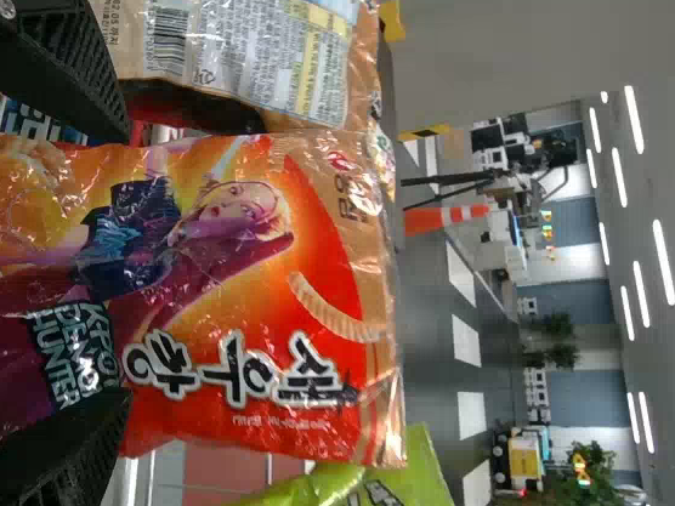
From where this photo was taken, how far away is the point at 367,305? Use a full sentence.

Measured from the camera, the point at 367,305 is 8 inches away.

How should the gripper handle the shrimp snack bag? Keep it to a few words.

Grip lightly, avoid crushing contents

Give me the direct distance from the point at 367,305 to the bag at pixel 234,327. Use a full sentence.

The Euclidean distance from the point at 367,305 to the bag at pixel 234,327 measures 2 inches.

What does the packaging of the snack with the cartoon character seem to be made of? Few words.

Thin, glossy plastic film

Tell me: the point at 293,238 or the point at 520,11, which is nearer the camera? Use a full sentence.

Checking the point at 293,238 against the point at 520,11, the one with less depth is the point at 293,238.

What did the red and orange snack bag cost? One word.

Unknown

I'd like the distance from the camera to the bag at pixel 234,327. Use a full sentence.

The range from the camera to the bag at pixel 234,327 is 7 inches.

